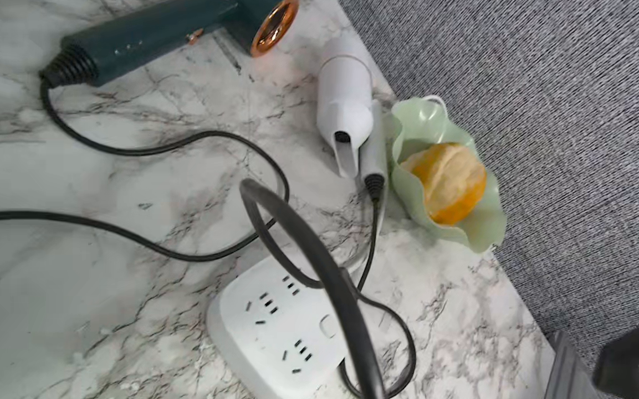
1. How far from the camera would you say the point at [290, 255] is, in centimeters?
30.2 cm.
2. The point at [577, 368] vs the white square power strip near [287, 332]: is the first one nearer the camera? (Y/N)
N.
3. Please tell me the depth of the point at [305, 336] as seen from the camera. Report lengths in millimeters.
274 mm.
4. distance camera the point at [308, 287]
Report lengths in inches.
11.6 in.
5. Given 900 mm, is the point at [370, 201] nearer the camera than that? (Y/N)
Y.
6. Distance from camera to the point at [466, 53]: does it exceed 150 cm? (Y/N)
N.
